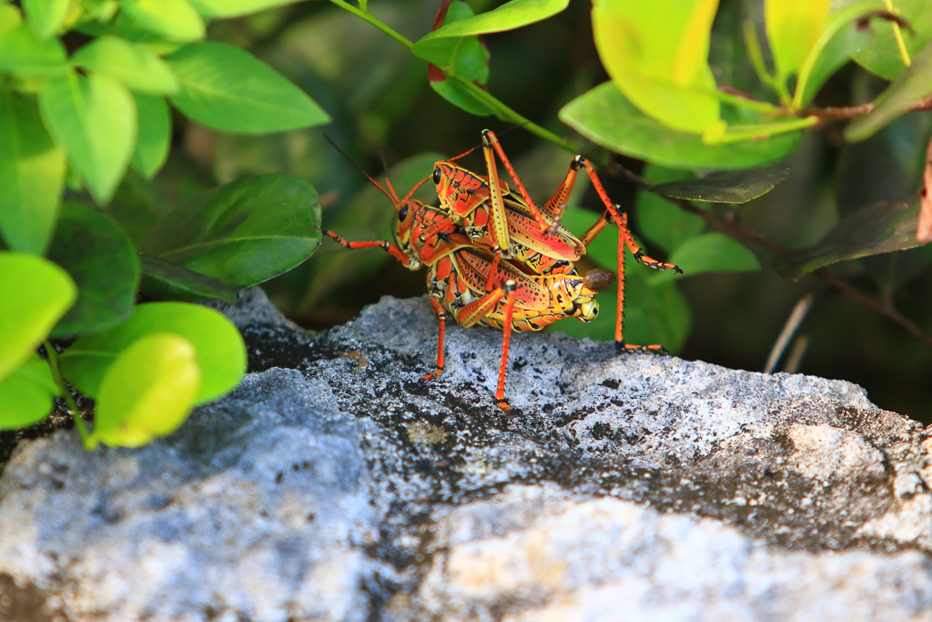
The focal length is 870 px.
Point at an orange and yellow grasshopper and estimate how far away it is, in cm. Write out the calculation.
Position in the image: (481, 280)
Endpoints: (324, 232), (590, 319)
Apparent size = sqrt((590 - 324)^2 + (319 - 232)^2) = 280 px
Physical size ≈ 7.8 cm
Depth = focal length * physical size / apparent size = 870 * 7.8 / 280 = 24.2 cm
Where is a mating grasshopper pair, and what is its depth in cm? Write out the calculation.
Position in the image: (504, 253)
Endpoints: (328, 233), (681, 272)
Apparent size = sqrt((681 - 328)^2 + (272 - 233)^2) = 355 px
Physical size ≈ 10.0 cm
Depth = focal length * physical size / apparent size = 870 * 10.0 / 355 = 24.5 cm
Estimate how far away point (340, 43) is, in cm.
32.6
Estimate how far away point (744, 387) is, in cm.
21.2
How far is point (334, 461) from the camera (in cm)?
17.9
